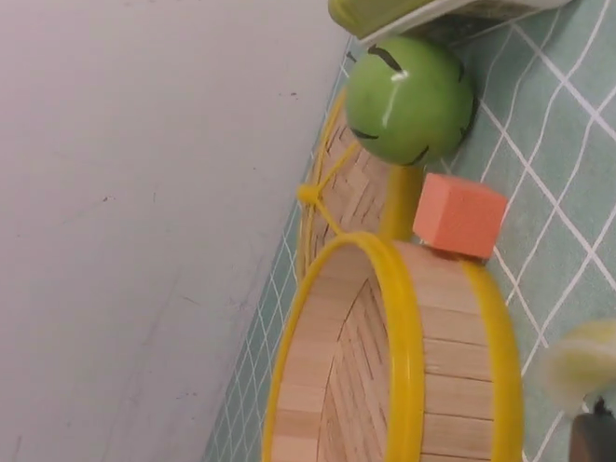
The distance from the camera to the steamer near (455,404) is 392 millimetres.
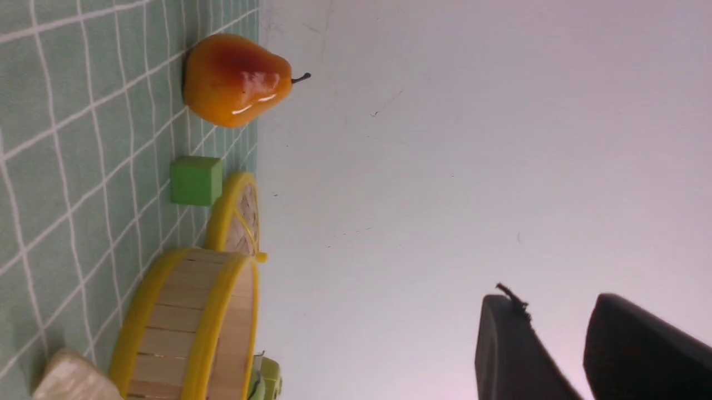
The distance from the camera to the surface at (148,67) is 363 millimetres.
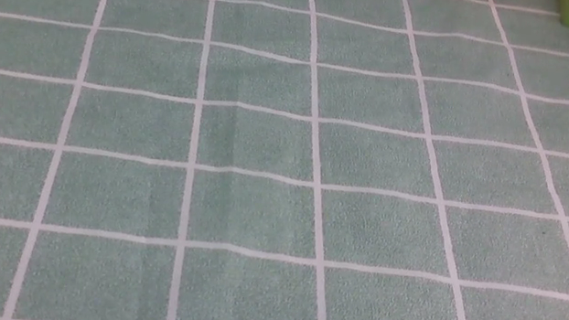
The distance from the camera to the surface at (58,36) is 347 millimetres.
